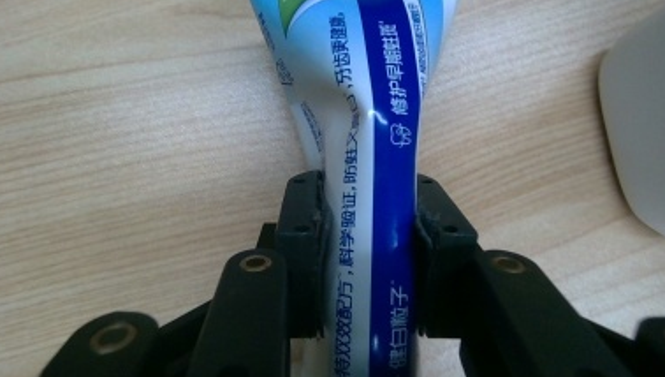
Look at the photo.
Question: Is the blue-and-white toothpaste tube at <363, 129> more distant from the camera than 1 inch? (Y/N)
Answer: Y

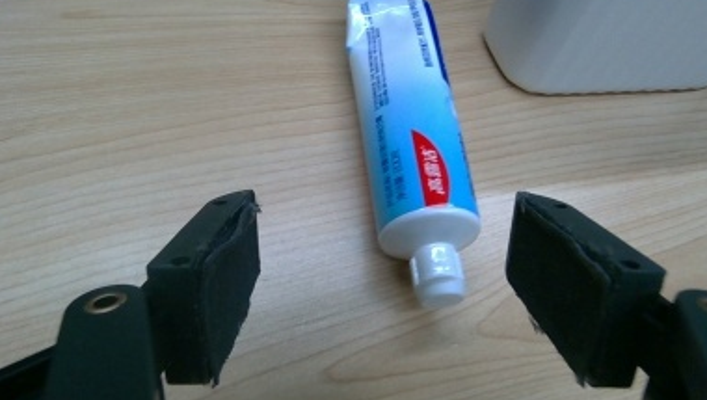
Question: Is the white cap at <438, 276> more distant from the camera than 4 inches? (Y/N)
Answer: Y

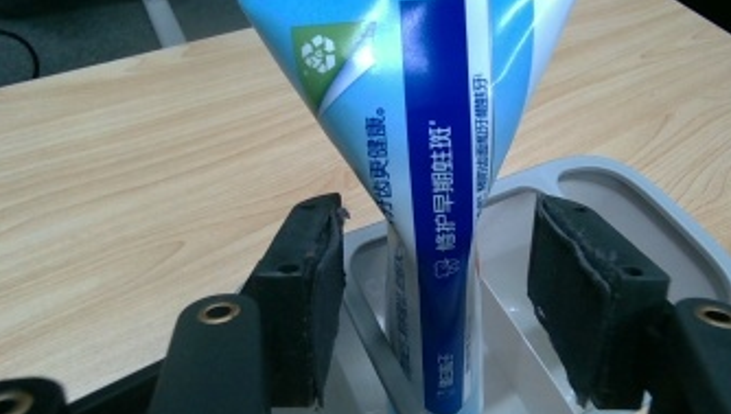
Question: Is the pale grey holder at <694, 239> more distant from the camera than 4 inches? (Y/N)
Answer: Y

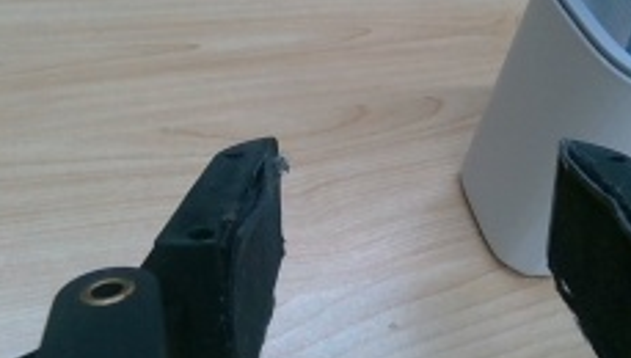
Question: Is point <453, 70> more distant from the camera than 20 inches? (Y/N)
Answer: N

